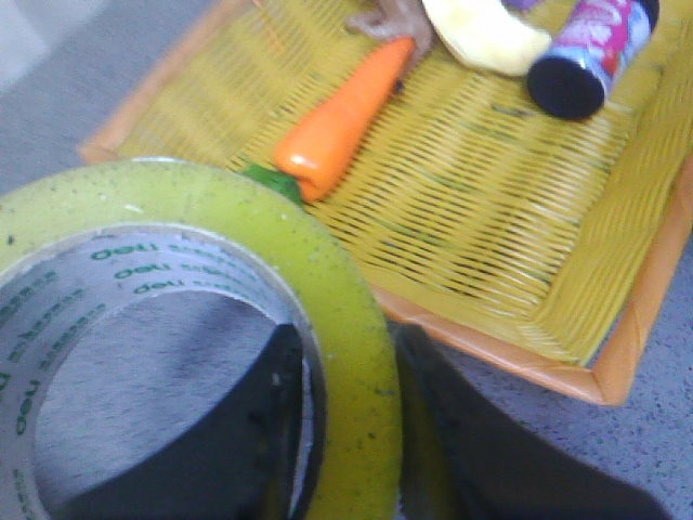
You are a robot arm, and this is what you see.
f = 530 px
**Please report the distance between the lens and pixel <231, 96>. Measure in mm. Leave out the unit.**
341

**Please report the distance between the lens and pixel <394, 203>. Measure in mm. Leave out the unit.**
316

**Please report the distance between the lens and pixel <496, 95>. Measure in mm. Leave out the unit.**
350

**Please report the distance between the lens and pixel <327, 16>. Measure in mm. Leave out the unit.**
388

